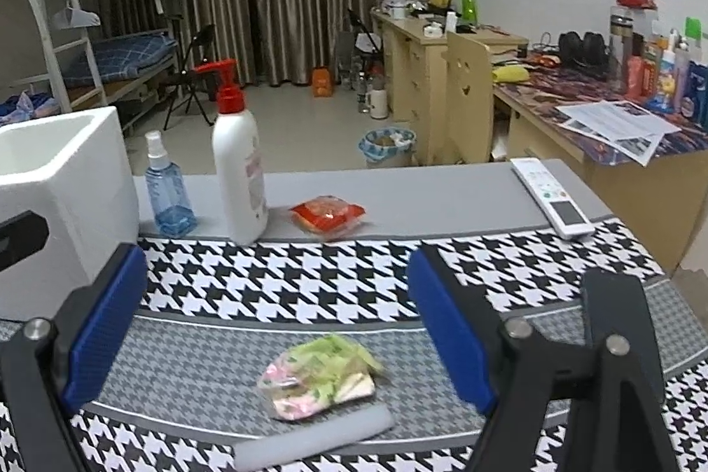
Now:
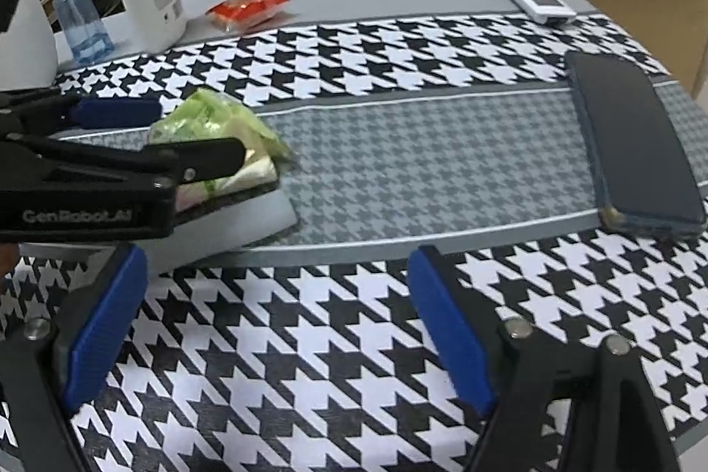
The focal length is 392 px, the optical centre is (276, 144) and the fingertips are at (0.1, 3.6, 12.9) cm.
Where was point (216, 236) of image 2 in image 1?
[336, 436]
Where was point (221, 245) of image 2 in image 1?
[340, 442]
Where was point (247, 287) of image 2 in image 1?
[359, 467]
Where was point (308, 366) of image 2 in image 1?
out of view
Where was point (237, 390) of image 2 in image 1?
out of view
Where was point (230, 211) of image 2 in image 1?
[346, 419]
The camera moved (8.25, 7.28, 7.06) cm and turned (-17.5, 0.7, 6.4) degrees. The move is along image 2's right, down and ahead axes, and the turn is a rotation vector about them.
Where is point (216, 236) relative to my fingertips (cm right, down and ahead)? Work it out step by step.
In image 1: (336, 436)
Lens distortion: too large to triangulate
Depth by eye: about 17.6 cm
Right of the camera = (x - centre x) * depth / focal length = (216 - 276) * 17.6 / 392 = -2.7 cm
Down from the camera = (y - centre y) * depth / focal length = (236 - 144) * 17.6 / 392 = 4.1 cm
Offset = (right, down, depth) - fingertips = (-2.7, 4.1, 17.6) - (0.1, 3.6, 12.9) = (-2.8, 0.5, 4.7) cm
Would closing now pinch that exact spot? no
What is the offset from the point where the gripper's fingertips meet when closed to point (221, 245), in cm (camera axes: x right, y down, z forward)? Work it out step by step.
In image 1: (340, 442)
Lens distortion: too large to triangulate
Depth by eye: about 17.5 cm
Right of the camera: about -2.5 cm
Down from the camera: about 4.7 cm
Offset = (right, down, depth) - fingertips = (-2.5, 4.7, 17.5) - (0.1, 3.6, 12.9) = (-2.6, 1.1, 4.6) cm
Would closing now pinch that exact spot? no
